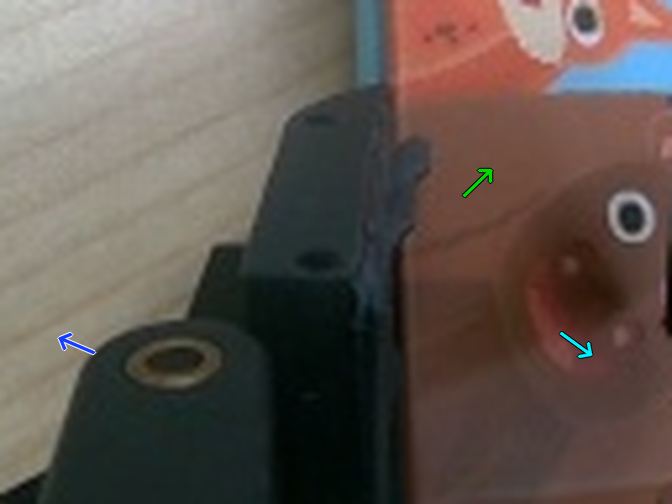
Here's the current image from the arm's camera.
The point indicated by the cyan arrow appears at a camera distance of 102mm.
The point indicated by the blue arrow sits 113mm from the camera.
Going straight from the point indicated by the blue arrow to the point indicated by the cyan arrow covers 51mm.
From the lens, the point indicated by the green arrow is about 102mm away.
